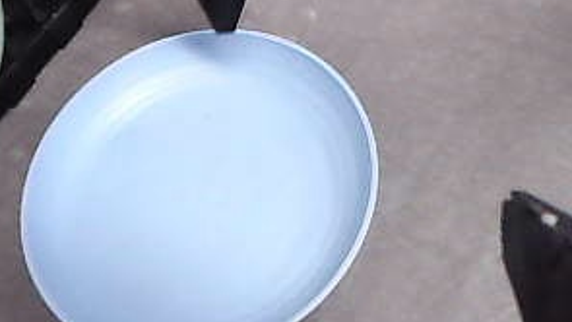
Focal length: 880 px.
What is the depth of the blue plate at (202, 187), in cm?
47.2
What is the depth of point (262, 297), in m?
0.45
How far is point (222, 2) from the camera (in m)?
0.51
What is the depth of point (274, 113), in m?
0.51
